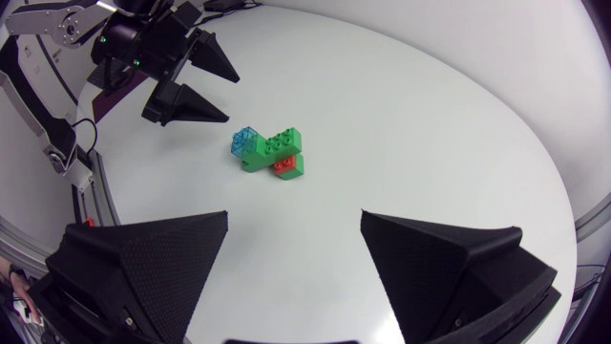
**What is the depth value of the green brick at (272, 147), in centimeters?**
29.5 cm

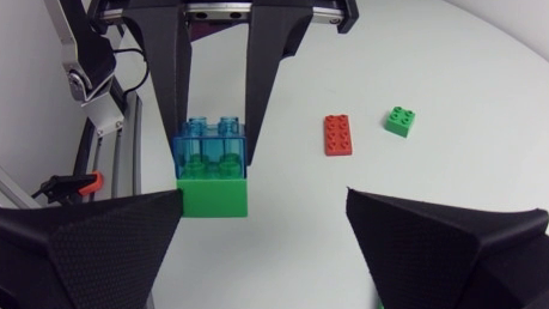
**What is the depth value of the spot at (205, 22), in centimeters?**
14.6 cm

